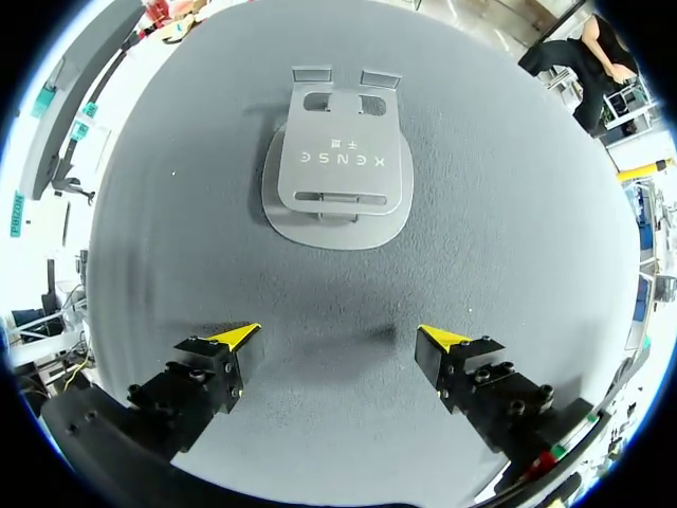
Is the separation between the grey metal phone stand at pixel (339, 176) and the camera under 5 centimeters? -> No
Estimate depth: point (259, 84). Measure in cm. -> 11.6
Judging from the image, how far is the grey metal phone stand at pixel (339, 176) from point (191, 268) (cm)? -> 9.9
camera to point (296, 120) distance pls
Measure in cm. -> 9.9
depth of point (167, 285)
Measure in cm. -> 11.0
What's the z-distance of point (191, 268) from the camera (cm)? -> 11.2
